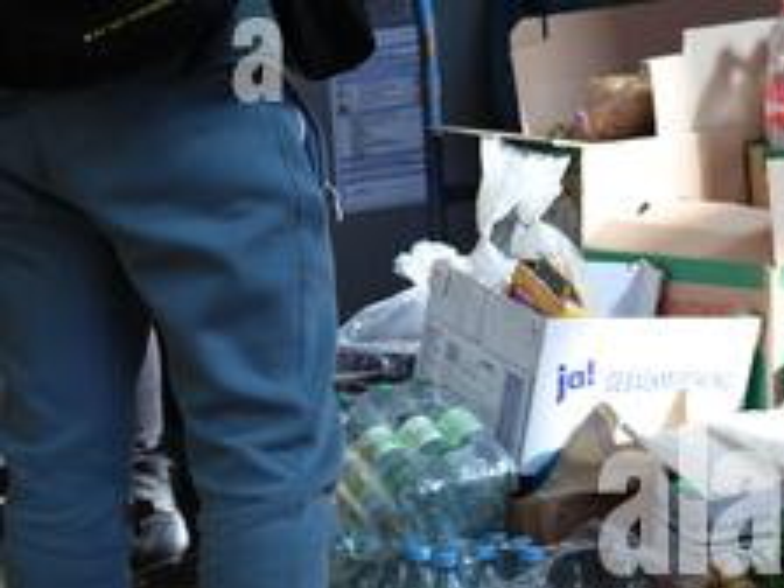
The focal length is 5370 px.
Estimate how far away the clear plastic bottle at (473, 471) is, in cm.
796.1
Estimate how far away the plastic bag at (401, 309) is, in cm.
890.8
